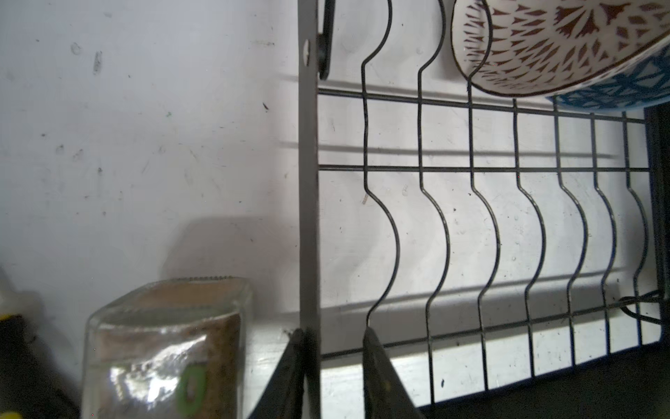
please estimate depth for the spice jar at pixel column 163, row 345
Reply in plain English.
The distance between the lens and the spice jar at pixel column 163, row 345 is 0.079m.
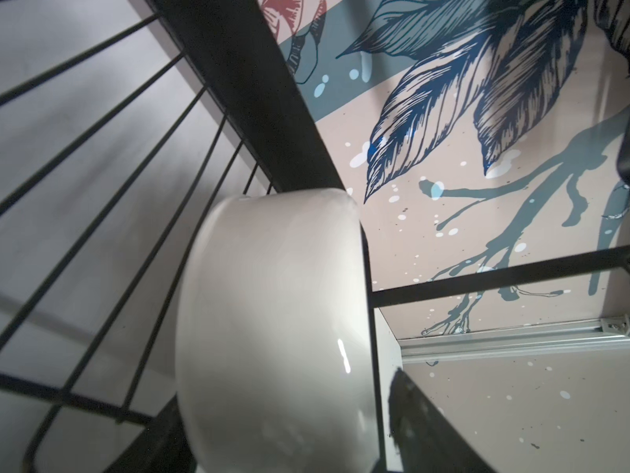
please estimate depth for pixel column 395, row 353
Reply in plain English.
The distance between the lens and pixel column 395, row 353 is 0.561m.
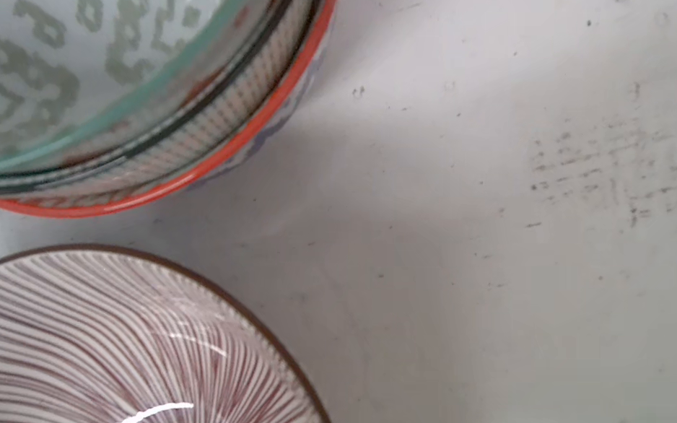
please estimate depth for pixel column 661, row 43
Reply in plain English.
The distance between the lens and pixel column 661, row 43 is 0.140m.
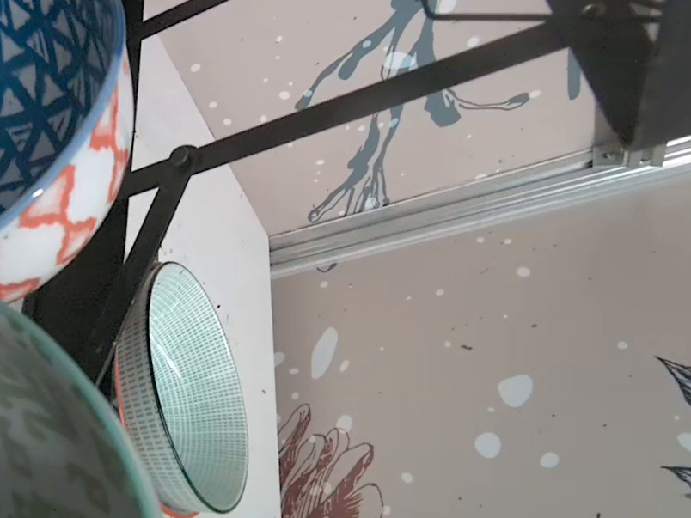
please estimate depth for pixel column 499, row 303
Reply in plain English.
The distance between the lens and pixel column 499, row 303 is 0.726m.
